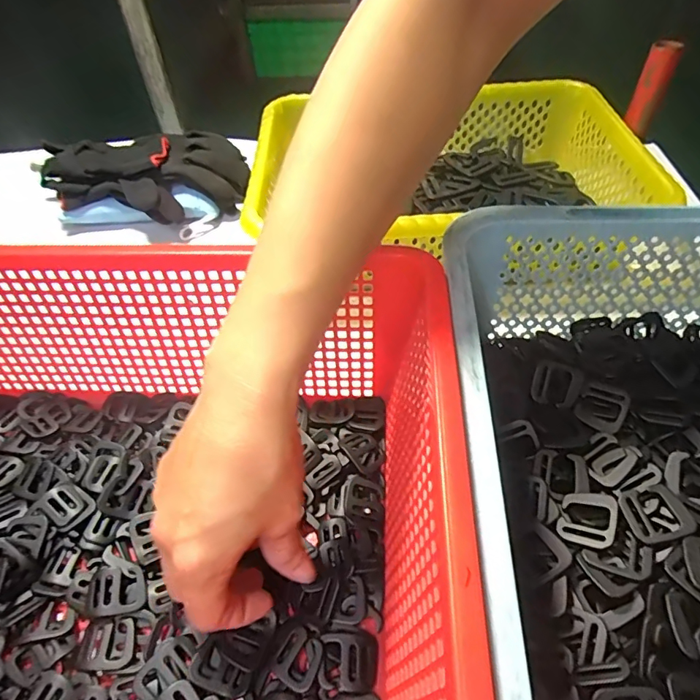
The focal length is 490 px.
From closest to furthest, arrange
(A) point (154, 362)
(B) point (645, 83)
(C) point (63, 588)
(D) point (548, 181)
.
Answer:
(C) point (63, 588) < (A) point (154, 362) < (D) point (548, 181) < (B) point (645, 83)

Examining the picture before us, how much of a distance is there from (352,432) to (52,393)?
23.4 centimetres

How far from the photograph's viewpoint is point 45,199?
0.571 m

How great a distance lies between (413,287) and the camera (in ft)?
0.941

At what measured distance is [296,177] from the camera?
0.724ft

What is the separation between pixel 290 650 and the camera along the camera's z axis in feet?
0.842

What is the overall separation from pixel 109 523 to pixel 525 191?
473 mm

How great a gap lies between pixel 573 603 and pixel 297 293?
0.211 meters

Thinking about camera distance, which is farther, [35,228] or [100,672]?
[35,228]

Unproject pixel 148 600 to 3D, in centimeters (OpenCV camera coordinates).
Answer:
(-11.5, 14.3, 27.9)

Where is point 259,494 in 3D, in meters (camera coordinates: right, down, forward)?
(-0.039, 0.061, 0.206)

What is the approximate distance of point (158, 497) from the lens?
0.230 metres

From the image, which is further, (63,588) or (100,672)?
(63,588)

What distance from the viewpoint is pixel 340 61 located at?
224mm

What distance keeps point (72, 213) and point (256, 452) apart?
437 millimetres

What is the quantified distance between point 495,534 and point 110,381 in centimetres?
30.2

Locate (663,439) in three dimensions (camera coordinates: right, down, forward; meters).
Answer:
(0.194, 0.055, 0.302)

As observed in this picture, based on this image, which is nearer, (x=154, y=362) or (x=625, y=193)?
(x=154, y=362)

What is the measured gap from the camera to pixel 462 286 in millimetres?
279

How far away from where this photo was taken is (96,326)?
337 mm

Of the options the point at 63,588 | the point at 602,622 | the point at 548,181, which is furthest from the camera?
the point at 548,181

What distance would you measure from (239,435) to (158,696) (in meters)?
0.155

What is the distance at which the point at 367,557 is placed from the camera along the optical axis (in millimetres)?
286
